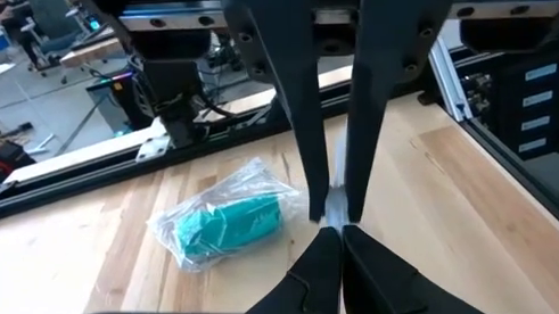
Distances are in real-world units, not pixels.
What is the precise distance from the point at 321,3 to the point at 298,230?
0.896ft

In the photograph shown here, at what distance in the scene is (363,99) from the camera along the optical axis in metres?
0.12

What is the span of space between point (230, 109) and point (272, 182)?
246 millimetres

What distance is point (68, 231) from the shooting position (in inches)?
20.19

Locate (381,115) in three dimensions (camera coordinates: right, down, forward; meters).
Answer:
(0.035, -0.014, 0.124)

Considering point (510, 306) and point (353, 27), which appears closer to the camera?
point (353, 27)

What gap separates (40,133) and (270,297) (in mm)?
4002

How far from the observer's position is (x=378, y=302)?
65mm

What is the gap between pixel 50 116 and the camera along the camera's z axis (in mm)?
3790

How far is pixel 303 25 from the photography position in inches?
4.87

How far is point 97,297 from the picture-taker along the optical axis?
386mm

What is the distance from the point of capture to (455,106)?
1.490 feet

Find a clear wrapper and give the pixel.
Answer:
(222, 223)

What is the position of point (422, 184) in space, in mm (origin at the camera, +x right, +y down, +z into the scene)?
(149, 29, 374)

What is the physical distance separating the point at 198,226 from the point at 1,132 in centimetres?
419.6

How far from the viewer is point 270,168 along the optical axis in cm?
49.1

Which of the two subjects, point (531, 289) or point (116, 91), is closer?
point (531, 289)

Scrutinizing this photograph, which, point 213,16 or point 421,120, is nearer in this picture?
point 213,16
